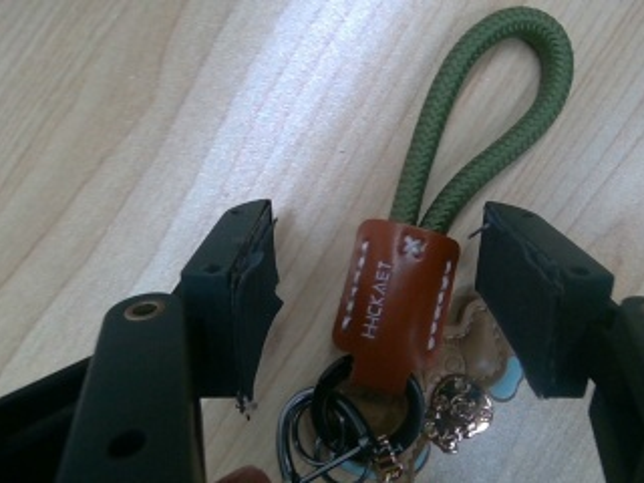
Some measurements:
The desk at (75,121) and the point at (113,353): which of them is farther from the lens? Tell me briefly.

That's the desk at (75,121).

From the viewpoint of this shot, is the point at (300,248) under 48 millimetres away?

no

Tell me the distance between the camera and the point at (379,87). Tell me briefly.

Approximately 116 millimetres.

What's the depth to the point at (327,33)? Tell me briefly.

Roughly 116 millimetres.

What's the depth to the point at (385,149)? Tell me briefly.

Its depth is about 116 millimetres.

